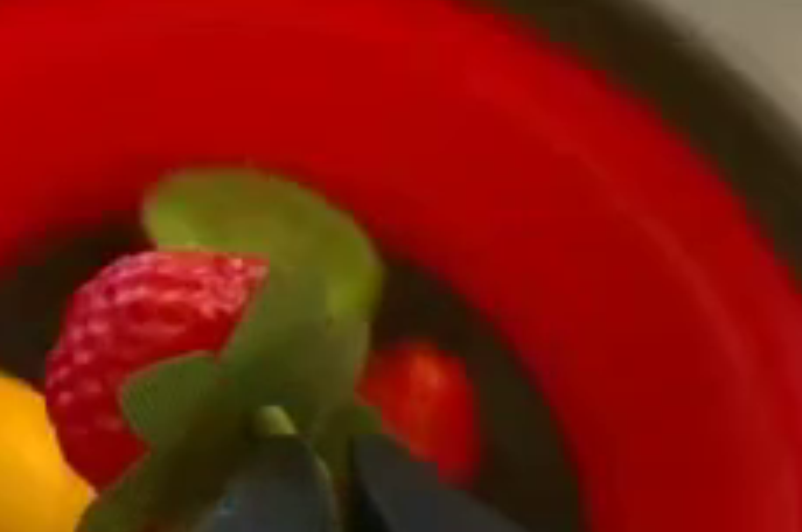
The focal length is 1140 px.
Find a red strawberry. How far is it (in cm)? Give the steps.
Location: (155, 309)
Endpoints: (59, 437), (199, 253)
Apparent size = sqrt((199 - 59)^2 + (437 - 253)^2) = 231 px
Actual size ≈ 2.6 cm
Distance = focal length * actual size / apparent size = 1140 * 2.6 / 231 = 12.8 cm
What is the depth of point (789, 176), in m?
0.188
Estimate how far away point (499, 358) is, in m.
0.234
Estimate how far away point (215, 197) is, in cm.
22.3
